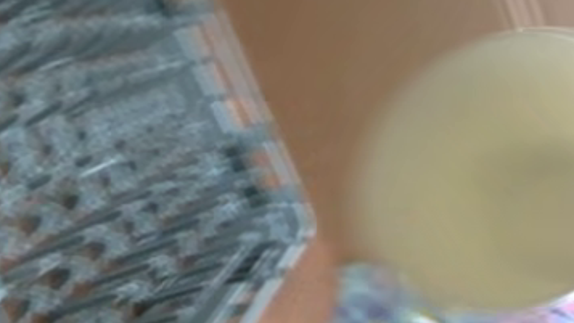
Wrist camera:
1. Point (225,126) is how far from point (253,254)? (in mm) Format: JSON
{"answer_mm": 182}
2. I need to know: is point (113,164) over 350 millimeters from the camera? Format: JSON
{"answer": true}
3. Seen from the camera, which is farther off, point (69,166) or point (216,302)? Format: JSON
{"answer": "point (216,302)"}
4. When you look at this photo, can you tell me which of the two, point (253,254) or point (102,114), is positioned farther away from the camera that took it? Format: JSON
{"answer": "point (253,254)"}
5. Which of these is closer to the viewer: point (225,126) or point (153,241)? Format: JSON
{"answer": "point (153,241)"}
